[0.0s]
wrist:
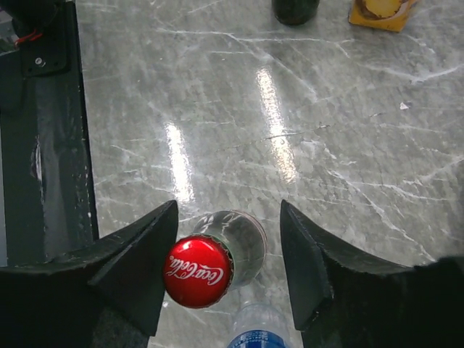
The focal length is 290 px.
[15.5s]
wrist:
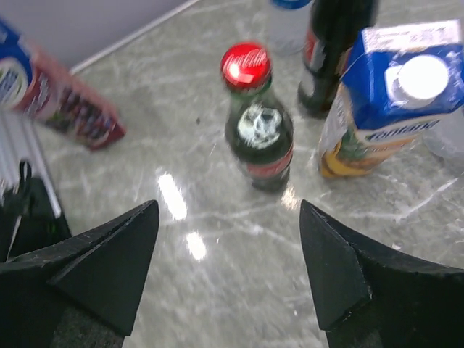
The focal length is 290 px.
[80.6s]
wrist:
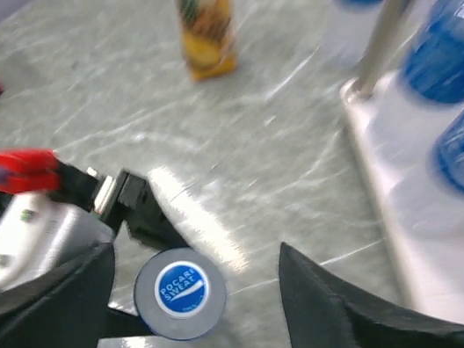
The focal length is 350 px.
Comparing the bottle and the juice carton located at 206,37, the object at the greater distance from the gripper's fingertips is the juice carton.
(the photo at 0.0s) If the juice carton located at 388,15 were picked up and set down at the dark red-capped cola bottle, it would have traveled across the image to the left.
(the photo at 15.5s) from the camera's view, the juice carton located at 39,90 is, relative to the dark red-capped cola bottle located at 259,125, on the left.
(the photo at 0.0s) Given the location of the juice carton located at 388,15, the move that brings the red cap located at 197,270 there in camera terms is 7.9 inches to the right, 9.1 inches up and 9.5 inches forward.
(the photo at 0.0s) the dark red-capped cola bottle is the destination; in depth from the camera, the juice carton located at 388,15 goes closer
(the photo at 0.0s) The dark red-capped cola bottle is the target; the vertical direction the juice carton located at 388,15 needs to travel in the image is down.
